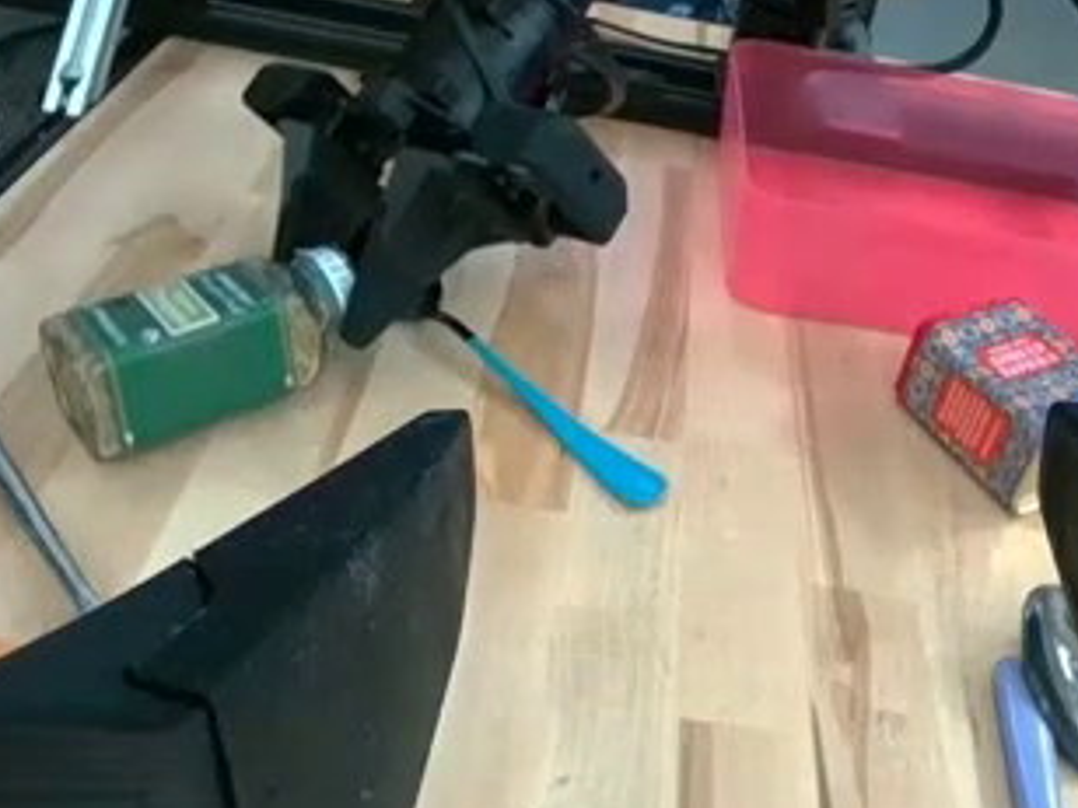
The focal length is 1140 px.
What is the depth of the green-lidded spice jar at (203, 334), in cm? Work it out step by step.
Actual span ≈ 5.2 cm
Edges: (187, 279), (226, 414)
Span in pixels = √((226 − 187)² + (414 − 279)²) = 141 px
Depth = focal length × actual span / span in pixels = 1140 × 5.2 / 141 = 42.0 cm
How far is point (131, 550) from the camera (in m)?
0.366
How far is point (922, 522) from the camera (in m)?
0.454
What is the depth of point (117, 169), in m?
0.543
